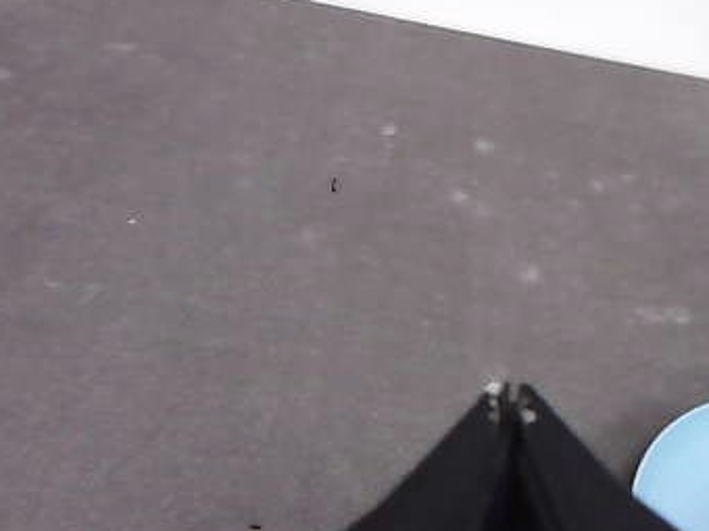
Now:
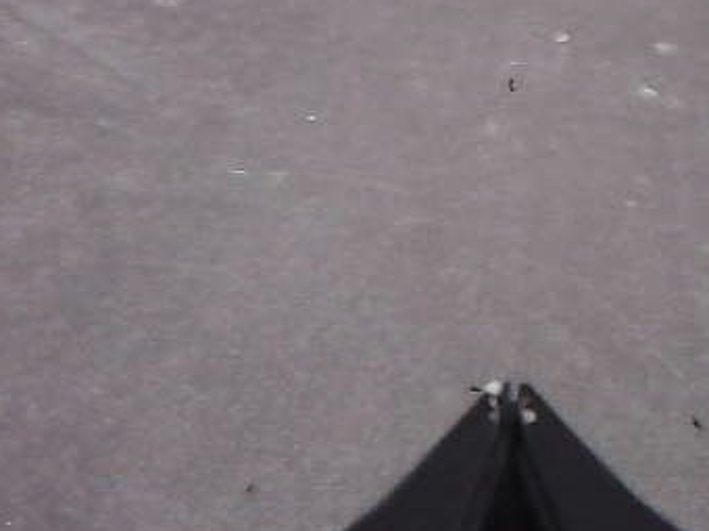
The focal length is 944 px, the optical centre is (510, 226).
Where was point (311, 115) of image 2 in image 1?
[133, 218]
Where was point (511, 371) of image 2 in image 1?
[294, 506]
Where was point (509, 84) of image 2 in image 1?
[332, 184]
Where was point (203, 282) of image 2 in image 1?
[9, 412]
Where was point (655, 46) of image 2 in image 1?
[475, 144]
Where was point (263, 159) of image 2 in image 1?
[81, 270]
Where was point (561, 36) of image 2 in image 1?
[389, 129]
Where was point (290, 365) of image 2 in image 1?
[86, 504]
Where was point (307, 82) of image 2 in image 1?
[133, 178]
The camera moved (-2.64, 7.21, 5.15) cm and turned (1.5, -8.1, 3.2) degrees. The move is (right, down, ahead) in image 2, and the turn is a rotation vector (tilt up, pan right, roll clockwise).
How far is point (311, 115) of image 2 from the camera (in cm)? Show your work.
Match in image 1: (133, 218)
Lens distortion: small
Without the rotation = (133, 218) rotated by (-1.5, 8.1, -3.2) degrees = (281, 259)
Parallax in y = 259 − 115 = 144 px
Pixels from centre = 259 − 226 = 33 px
Depth = (focal length × move down − pixels from centre × move ahead) ÷ parallax = (944 × 7.21 − 33 × 5.15) ÷ 144 = (6806.24 − 169.95) ÷ 144 = 6636.29 ÷ 144 = 46.1 cm
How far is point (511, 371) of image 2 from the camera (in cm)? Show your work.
Match in image 1: (294, 506)
Lens distortion: small
Without the rotation = (294, 506) rotated by (-1.5, 8.1, -3.2) degrees = (446, 535)
Parallax in y = 535 − 371 = 164 px
Pixels from centre = 535 − 226 = 309 px
Depth = (focal length × move down − pixels from centre × move ahead) ÷ parallax = (944 × 7.21 − 309 × 5.15) ÷ 164 = (6806.24 − 1591.35) ÷ 164 = 5214.89 ÷ 164 = 31.8 cm
